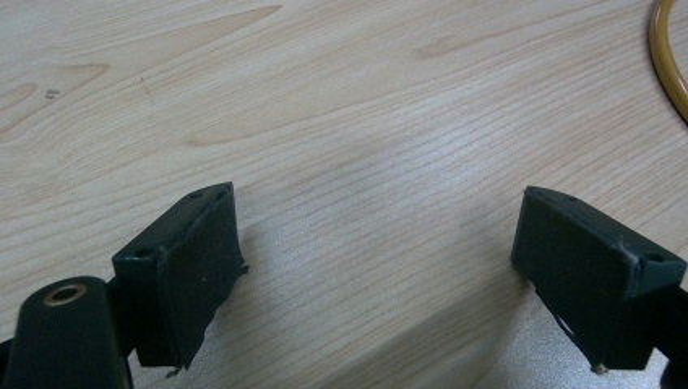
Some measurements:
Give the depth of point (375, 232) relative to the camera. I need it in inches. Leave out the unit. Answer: 4.2
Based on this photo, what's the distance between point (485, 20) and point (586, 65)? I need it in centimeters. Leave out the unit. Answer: 4.4
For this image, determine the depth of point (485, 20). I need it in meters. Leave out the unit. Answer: 0.149
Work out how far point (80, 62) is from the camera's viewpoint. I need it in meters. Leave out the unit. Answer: 0.137
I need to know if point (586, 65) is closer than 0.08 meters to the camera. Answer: No.
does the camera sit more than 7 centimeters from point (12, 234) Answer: Yes.
